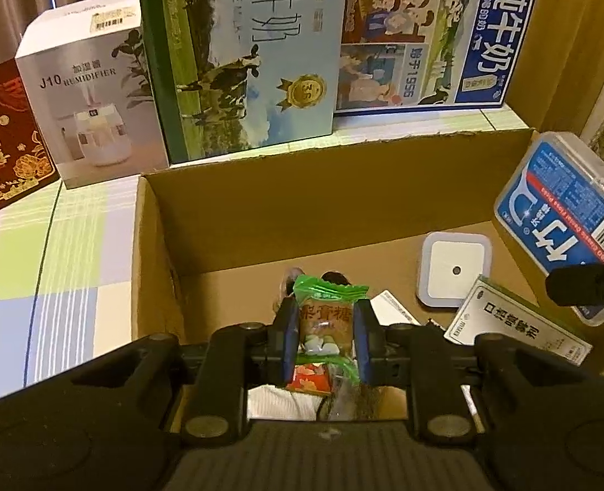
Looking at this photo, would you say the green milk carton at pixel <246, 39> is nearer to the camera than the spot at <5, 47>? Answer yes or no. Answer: Yes.
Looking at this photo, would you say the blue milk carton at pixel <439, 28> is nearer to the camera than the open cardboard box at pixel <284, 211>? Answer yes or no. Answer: No.
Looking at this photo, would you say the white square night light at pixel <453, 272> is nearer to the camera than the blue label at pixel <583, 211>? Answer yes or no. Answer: No.
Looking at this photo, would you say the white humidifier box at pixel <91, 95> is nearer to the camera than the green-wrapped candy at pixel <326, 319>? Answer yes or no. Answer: No.
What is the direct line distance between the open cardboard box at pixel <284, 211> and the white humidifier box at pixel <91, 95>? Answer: 23.7 cm.
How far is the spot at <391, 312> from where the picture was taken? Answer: 32.8 cm.
